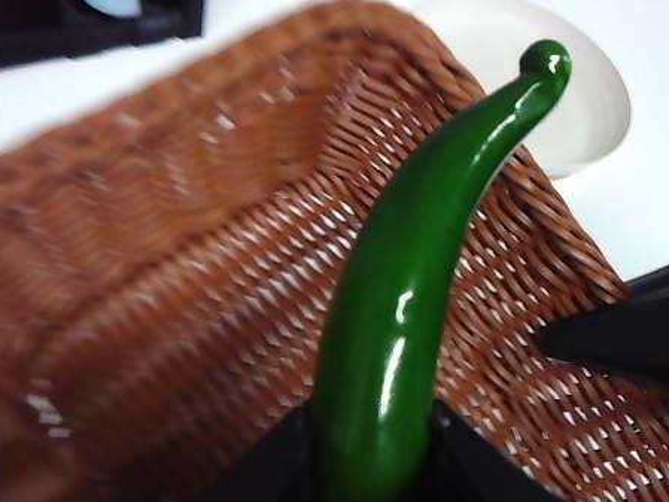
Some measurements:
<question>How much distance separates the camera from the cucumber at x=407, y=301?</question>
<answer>around 11.5 cm</answer>
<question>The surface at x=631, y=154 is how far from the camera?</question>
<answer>around 56.7 cm</answer>
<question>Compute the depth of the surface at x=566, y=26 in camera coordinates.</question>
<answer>around 61.3 cm</answer>
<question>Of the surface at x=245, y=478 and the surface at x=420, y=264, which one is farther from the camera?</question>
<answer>the surface at x=420, y=264</answer>
